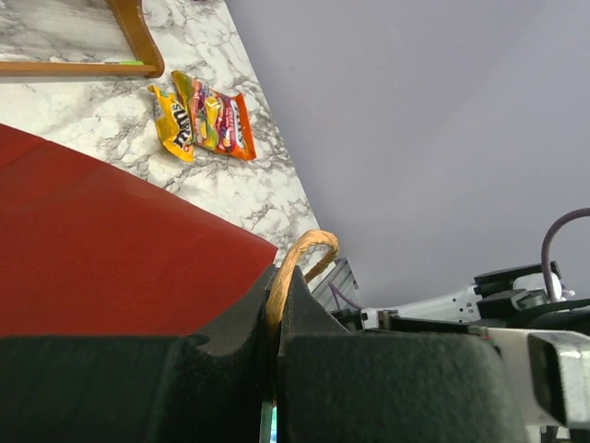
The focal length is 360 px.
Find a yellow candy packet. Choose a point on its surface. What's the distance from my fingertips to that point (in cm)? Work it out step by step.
Where the fingertips would meet: pixel (280, 271), depth ≈ 14.9 cm
Yellow candy packet: pixel (172, 120), depth ≈ 54.5 cm
Ahead = object depth - fingertip depth = 54.5 - 14.9 = 39.6 cm
Right of the fingertips ≈ -18.3 cm
Down from the fingertips ≈ -17.9 cm
Distance = √(ahead² + right² + down²) = √(39.6² + (-18.3)² + (-17.9)²) = 47.2 cm
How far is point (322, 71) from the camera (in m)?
0.827
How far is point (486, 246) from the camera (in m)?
0.786
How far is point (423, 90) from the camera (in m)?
0.749
